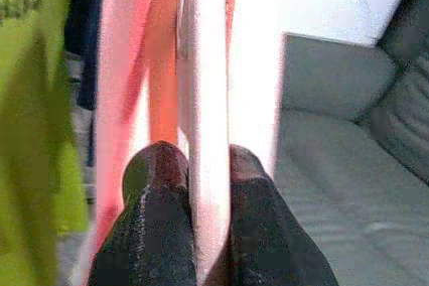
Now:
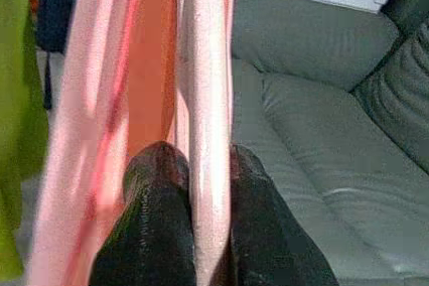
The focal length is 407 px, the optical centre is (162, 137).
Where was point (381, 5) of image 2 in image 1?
[377, 40]
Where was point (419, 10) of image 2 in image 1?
[414, 43]
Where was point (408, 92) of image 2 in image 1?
[416, 121]
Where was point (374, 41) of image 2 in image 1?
[373, 74]
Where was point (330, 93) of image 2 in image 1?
[340, 125]
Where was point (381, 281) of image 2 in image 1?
out of view
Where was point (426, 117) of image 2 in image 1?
out of view
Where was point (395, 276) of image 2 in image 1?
out of view
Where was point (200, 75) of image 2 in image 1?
moved
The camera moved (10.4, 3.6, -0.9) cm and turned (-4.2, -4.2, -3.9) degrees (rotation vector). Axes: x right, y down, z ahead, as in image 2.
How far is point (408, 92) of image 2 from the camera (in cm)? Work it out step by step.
Same point in image 1: (416, 121)
Lens distortion: small
Without the rotation = (416, 121) rotated by (4.2, 4.2, 3.9) degrees = (462, 109)
Disparity in x = 462 − 408 = 54 px
Pixels from centre = 462 − 162 = 300 px
Depth = (focal length × move right − pixels from centre × move ahead) / disparity = (407 × 10.4 − 300 × (-0.9)) / 54 = (4232.8 − (-270)) / 54 = 4502.8 / 54 = 83.4 cm
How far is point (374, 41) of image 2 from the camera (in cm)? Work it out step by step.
Same point in image 1: (373, 74)
Lens distortion: small
Without the rotation = (373, 74) rotated by (4.2, 4.2, 3.9) degrees = (421, 56)
Disparity in x = 421 − 374 = 47 px
Pixels from centre = 421 − 162 = 259 px
Depth = (focal length × move right − pixels from centre × move ahead) / disparity = (407 × 10.4 − 259 × (-0.9)) / 47 = (4232.8 − (-233.1)) / 47 = 4465.9 / 47 = 95.0 cm
